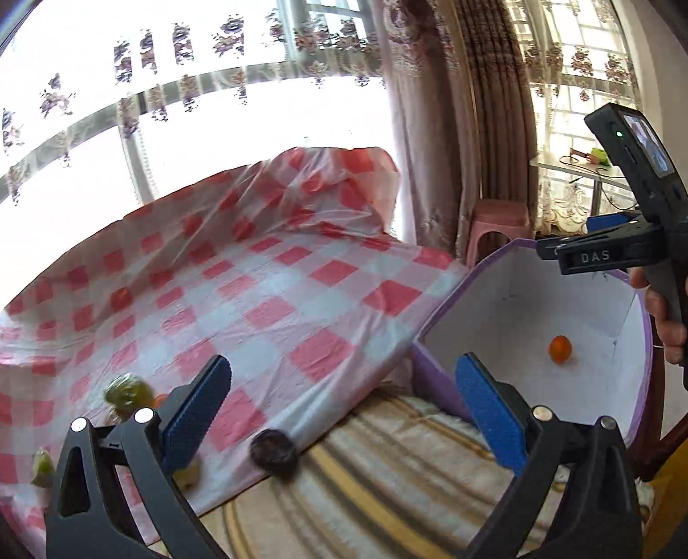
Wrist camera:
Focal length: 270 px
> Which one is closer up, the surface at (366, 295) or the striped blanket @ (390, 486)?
The striped blanket @ (390, 486).
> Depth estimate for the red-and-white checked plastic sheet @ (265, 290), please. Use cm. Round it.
40 cm.
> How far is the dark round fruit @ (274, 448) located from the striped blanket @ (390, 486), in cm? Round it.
9 cm.
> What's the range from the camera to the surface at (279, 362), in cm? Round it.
27 cm.
